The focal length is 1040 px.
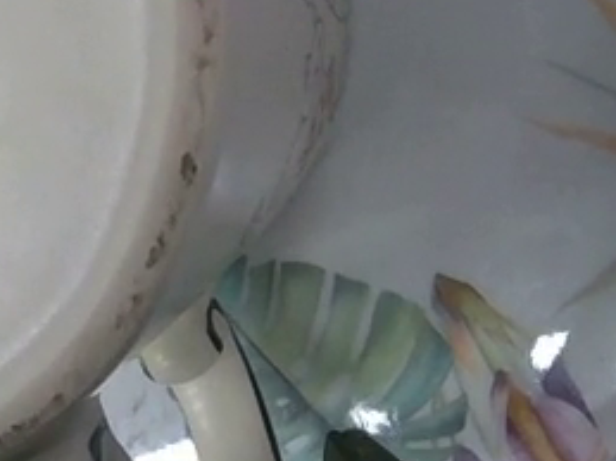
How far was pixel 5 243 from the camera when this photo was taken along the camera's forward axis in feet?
0.30

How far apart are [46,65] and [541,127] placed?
12.6 cm

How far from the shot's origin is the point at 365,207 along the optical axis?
20.4 centimetres

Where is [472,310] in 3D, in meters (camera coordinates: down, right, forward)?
(0.016, 0.031, 0.204)

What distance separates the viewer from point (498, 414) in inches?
8.16

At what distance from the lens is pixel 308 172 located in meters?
0.20

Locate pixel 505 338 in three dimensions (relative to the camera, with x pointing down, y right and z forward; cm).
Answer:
(2.1, 3.7, 20.4)

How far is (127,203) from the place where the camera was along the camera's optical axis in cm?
8.9

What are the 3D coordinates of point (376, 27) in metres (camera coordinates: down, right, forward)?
(-0.037, 0.012, 0.198)

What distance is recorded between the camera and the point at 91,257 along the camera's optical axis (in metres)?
0.09

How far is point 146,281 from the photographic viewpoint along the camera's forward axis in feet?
0.30

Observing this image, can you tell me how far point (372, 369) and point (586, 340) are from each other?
0.133ft

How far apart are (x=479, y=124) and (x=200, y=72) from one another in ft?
0.38

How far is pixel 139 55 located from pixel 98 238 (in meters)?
0.02

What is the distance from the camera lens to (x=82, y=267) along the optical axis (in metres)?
0.09

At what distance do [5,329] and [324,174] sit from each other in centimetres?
11.8

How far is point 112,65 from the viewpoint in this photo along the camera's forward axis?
8.8 cm
